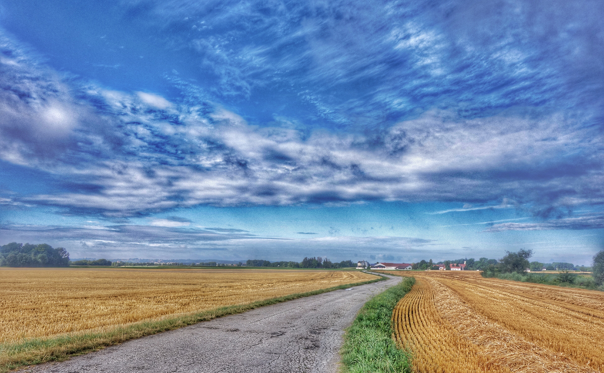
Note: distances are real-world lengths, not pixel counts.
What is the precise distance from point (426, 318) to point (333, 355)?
29.2 feet

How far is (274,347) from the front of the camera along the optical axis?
966 cm

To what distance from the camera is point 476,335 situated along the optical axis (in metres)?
11.8

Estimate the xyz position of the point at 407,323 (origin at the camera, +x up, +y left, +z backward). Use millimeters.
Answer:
(-6752, -5177, -14578)

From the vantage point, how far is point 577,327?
14.8 meters

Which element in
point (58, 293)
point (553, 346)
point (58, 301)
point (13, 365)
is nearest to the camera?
point (13, 365)

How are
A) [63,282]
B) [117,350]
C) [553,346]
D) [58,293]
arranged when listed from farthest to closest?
[63,282]
[58,293]
[553,346]
[117,350]

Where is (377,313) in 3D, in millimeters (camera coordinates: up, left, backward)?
(-6679, -3969, -15516)

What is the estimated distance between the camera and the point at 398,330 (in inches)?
508

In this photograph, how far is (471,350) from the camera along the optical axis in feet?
31.9

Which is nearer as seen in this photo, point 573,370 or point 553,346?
point 573,370

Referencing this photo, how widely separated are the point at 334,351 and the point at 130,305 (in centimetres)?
1649

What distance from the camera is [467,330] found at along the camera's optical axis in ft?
42.2

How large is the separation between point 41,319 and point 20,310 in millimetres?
5050

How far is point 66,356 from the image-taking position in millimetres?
8078

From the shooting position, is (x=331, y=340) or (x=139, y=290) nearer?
(x=331, y=340)

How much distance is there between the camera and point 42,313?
16.8 m

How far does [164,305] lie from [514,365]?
62.7ft

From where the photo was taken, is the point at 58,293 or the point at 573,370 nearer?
the point at 573,370

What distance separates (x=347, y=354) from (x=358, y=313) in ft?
26.8

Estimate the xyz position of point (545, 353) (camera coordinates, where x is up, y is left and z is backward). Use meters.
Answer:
(-5.38, -7.83, -9.53)

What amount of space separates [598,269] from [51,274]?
10458 centimetres

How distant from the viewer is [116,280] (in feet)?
154
